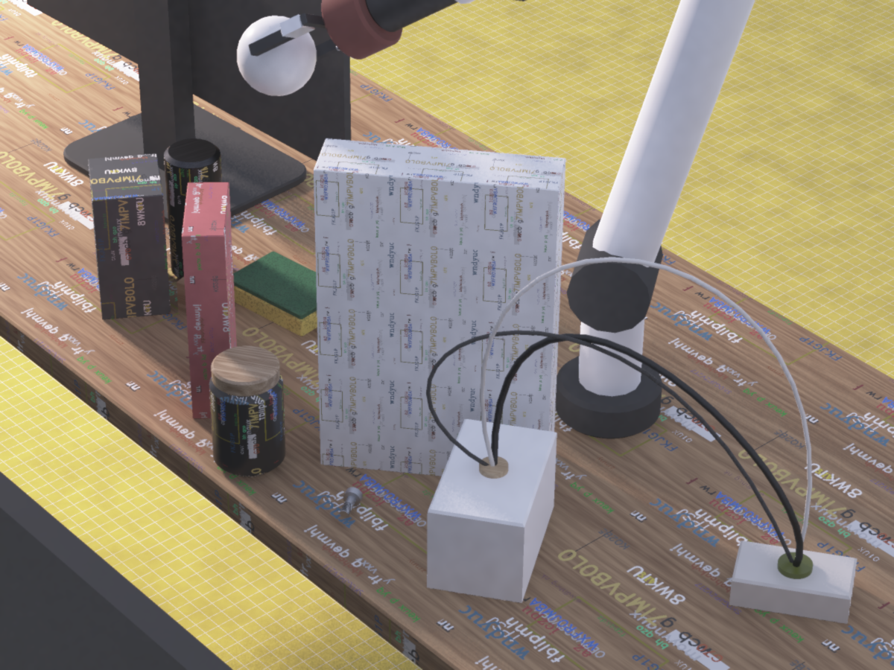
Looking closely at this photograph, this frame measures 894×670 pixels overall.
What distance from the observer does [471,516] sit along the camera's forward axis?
1.94m

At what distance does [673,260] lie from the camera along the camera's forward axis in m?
2.40

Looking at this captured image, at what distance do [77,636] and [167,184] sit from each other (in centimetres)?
87.4

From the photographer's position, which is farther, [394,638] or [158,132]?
[158,132]

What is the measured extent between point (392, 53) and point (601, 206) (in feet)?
2.00

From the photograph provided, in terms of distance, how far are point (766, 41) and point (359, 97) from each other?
1792mm

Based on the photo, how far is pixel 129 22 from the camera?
2505 millimetres

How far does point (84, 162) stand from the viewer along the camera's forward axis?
2531 millimetres

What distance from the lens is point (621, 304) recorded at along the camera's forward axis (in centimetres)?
208.4

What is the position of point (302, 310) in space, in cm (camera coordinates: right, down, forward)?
(-13.4, -2.3, 227.9)

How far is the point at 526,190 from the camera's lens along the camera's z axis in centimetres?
194.1

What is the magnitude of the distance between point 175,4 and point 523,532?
2.441ft

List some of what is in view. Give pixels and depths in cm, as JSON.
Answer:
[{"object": "monitor", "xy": [208, 70], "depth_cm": 243.5}, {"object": "sponge", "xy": [279, 292], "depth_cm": 230.3}]

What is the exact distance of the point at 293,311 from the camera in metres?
2.28

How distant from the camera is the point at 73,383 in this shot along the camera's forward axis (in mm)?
2249

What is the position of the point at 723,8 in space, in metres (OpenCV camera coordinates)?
(0.216, -0.256, 1.926)

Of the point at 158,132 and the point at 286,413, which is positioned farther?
the point at 158,132
